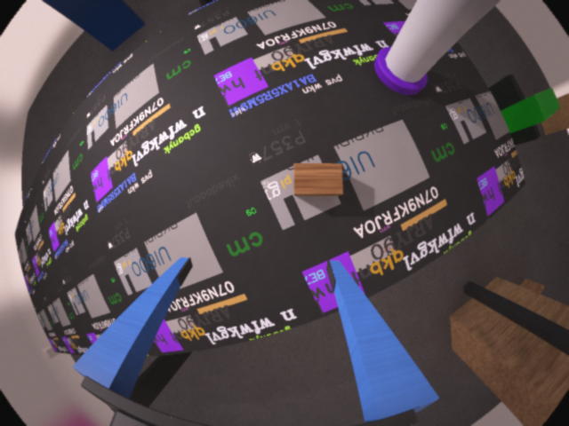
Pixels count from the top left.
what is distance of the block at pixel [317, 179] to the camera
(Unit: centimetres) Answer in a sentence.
The z-distance from the camera to the block at pixel [317, 179] is 22.6 centimetres.
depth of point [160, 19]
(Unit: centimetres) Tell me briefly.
The depth of point [160, 19] is 119.3 centimetres.
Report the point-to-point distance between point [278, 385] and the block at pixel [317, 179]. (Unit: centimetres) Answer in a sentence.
The distance separating point [278, 385] and the block at pixel [317, 179] is roughly 166.0 centimetres.
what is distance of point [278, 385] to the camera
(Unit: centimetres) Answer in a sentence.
From the viewpoint of this photo, point [278, 385] is 119.5 centimetres away.
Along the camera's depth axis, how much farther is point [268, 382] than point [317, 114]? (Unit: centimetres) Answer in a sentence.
Along the depth axis, point [268, 382] lies beyond point [317, 114] by 93.6 centimetres.
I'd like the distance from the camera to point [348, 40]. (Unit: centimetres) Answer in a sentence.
The estimated depth of point [348, 40] from the camera is 25.3 centimetres.
